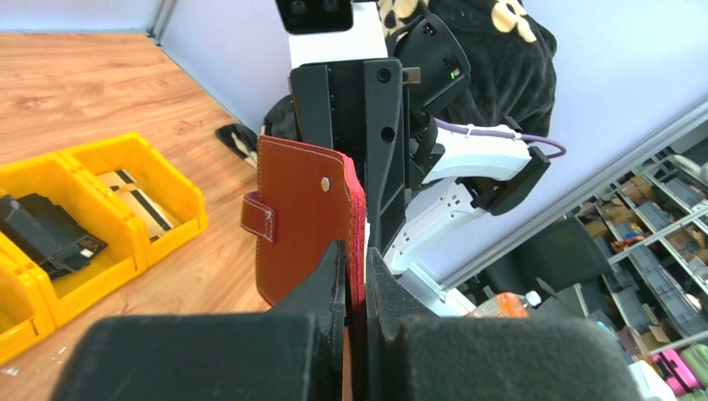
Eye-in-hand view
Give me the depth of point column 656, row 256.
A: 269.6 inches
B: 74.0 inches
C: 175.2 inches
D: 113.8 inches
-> C
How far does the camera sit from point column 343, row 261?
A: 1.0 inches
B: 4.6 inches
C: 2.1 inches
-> B
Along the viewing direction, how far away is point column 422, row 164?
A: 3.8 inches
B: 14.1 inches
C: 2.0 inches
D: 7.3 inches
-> B
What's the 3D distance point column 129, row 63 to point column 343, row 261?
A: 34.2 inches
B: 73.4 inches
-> A
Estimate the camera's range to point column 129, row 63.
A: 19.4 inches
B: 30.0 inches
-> B
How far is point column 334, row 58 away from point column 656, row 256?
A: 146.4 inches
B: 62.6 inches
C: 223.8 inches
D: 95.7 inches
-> C
